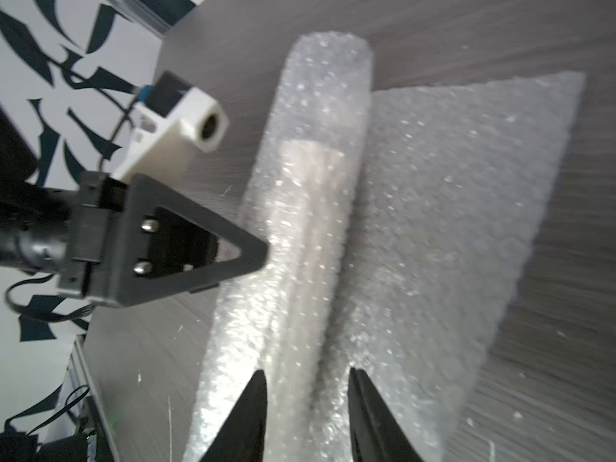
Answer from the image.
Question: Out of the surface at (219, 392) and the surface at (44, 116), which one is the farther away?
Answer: surface at (44, 116)

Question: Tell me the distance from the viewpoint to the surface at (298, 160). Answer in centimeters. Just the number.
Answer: 15.4

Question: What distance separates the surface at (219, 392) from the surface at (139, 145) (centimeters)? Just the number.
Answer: 15.7

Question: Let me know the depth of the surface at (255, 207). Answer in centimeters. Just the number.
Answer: 16.5

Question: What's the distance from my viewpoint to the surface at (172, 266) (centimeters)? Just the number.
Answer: 16.0

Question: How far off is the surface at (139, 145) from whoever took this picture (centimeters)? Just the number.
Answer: 17.8

